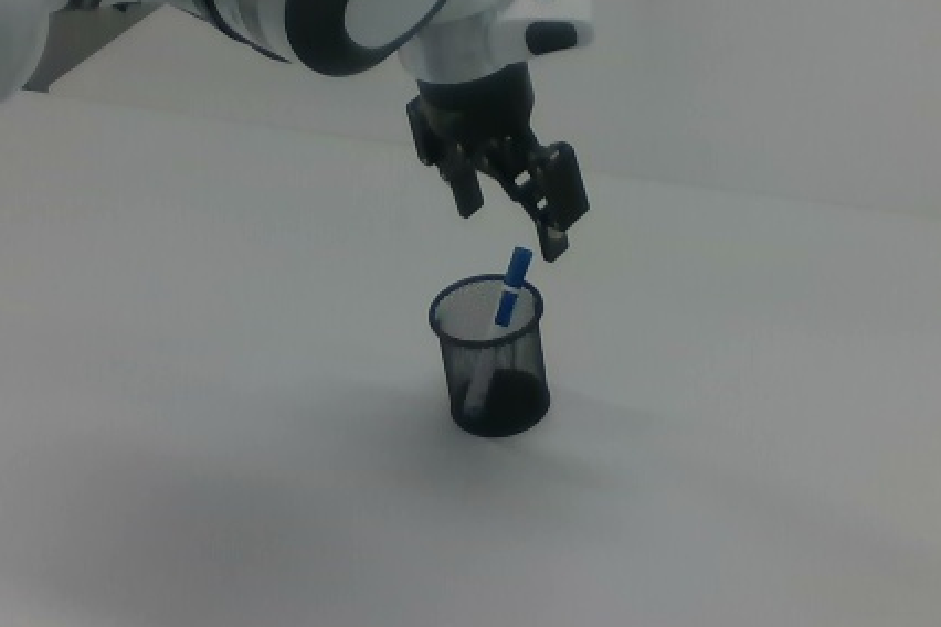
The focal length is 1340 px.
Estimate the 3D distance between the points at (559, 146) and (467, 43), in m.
0.105
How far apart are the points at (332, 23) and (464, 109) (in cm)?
15.8
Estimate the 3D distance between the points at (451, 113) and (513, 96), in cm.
4.2
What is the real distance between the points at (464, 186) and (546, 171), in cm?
13.1
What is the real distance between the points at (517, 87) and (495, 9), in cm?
7.0
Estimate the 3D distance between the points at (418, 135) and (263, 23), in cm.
24.7
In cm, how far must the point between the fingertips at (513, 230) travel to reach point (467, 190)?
4.7
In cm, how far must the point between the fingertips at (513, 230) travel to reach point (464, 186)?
4.9
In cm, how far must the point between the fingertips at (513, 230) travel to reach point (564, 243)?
5.3
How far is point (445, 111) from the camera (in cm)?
87.6
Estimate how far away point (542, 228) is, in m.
0.934
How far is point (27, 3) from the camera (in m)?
0.607
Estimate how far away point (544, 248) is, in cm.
94.7
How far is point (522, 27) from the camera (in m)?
0.830
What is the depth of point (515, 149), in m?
0.896
